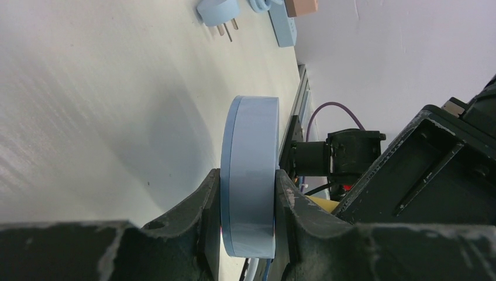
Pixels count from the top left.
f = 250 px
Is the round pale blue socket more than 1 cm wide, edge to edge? yes
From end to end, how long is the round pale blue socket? 9.0 cm
